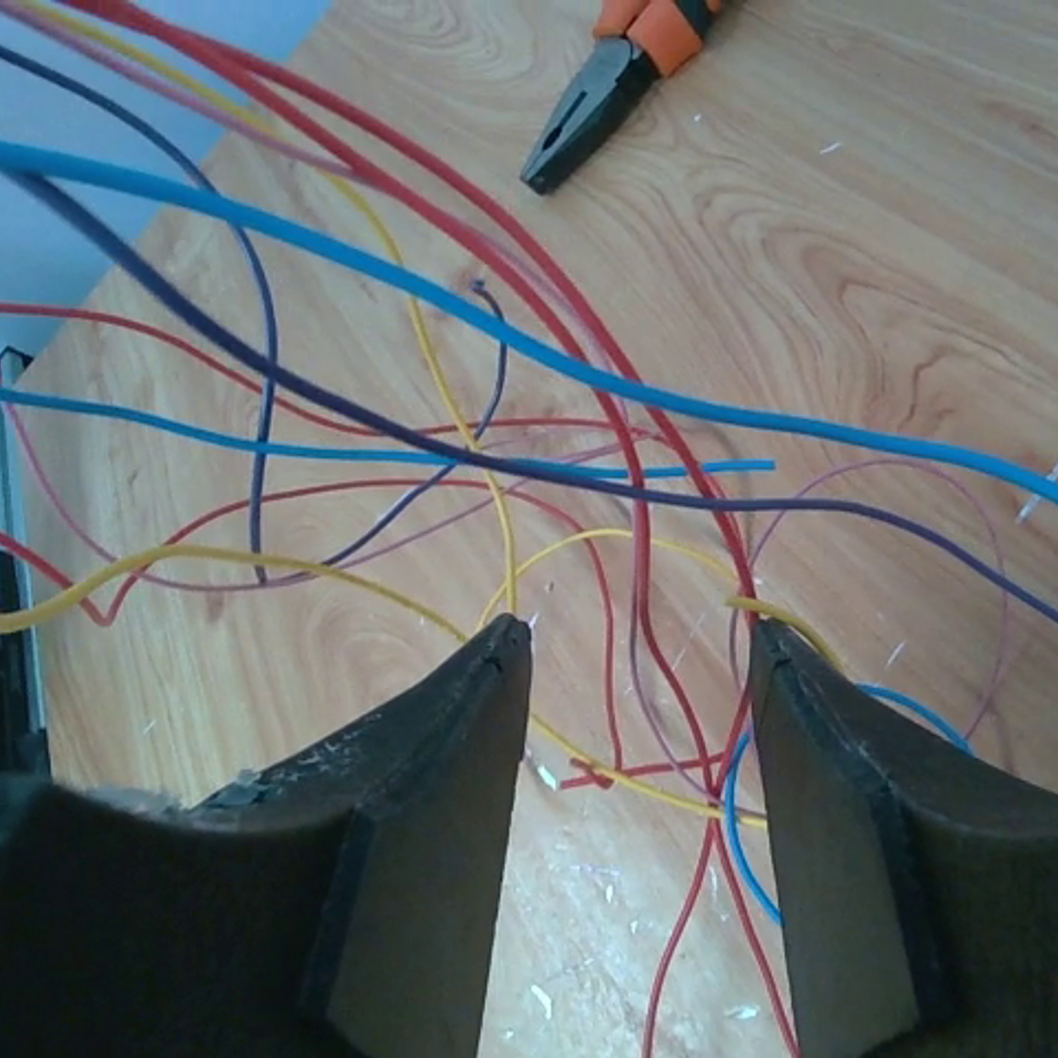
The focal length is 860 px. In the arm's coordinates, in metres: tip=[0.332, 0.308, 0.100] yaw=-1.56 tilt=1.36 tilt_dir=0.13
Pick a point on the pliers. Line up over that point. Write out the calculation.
Pliers: at (646, 38)
Going straight down, the gripper lands at: (789, 735)
Gap right in the picture ≈ -0.026 m
Gap up in the picture ≈ 0.265 m
Picture right, in the arm's axes = (cos(yaw), sin(yaw)) = (cos(-1.56), sin(-1.56)) = (0.011, -1.000)
Picture up, in the arm's axes = (-sin(yaw), cos(yaw)) = (1.000, 0.011)
Move = gap right * picture right + gap up * picture up = -0.026 * (0.011, -1.000) + 0.265 * (1.000, 0.011) = (0.265, 0.029) m
Goal = tip + move = (0.332, 0.308) + (0.265, 0.029) = (0.597, 0.337) m
Length of the move = sqrt(0.265^2 + 0.029^2) = 0.267 m
Lined up before the move (within 0.02 m)? 0.267 >= 0.02, so no
